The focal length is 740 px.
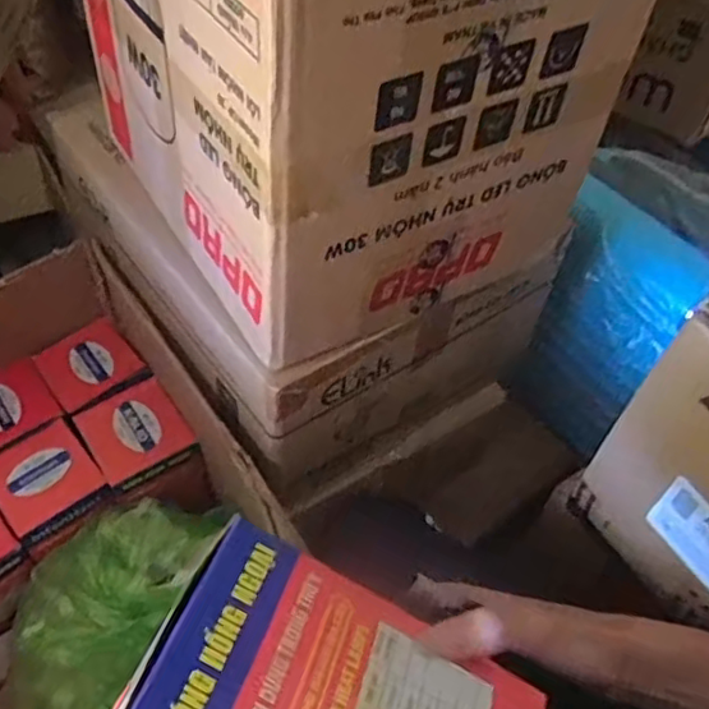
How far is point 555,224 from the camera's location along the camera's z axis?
73.5 centimetres

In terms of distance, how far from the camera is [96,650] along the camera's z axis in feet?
2.295

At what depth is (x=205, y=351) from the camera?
0.759 metres

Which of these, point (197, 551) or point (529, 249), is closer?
point (529, 249)

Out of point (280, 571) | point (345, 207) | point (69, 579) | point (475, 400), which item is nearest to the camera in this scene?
point (280, 571)

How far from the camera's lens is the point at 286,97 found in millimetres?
449

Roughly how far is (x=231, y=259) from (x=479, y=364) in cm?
38.5

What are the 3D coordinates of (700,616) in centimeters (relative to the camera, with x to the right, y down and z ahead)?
(29.4, 22.6, 67.0)

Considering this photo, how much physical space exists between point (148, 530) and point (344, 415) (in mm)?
305

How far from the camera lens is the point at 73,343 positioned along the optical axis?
0.985m

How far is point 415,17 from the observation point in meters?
0.462

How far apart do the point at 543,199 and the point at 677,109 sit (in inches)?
39.40

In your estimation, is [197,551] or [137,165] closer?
[137,165]

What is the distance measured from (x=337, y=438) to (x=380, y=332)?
15.5 cm

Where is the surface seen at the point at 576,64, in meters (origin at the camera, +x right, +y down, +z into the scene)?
(0.164, -0.219, 0.584)

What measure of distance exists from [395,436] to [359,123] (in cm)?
46.7

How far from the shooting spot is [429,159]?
0.564 metres

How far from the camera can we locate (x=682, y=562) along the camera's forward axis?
2.211ft

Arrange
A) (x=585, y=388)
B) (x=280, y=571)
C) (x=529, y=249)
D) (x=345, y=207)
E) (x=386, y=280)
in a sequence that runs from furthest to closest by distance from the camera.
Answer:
(x=585, y=388) → (x=529, y=249) → (x=386, y=280) → (x=345, y=207) → (x=280, y=571)

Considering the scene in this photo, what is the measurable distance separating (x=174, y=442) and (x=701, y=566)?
22.69 inches

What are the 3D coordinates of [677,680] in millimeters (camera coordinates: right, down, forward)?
(159, 163, 387)

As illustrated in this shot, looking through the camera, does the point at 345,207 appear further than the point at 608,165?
No

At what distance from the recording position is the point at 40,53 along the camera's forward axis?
6.015ft
